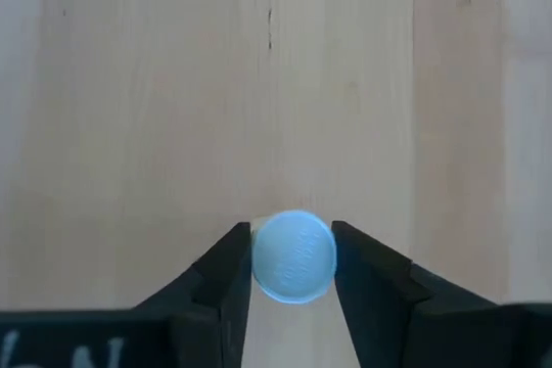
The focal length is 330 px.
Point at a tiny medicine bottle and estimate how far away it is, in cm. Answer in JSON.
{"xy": [294, 255], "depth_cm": 9.2}
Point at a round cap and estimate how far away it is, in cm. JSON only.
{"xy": [258, 260], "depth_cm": 9.2}
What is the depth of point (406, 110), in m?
0.162
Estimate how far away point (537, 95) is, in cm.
16.5
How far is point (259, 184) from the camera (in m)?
0.156
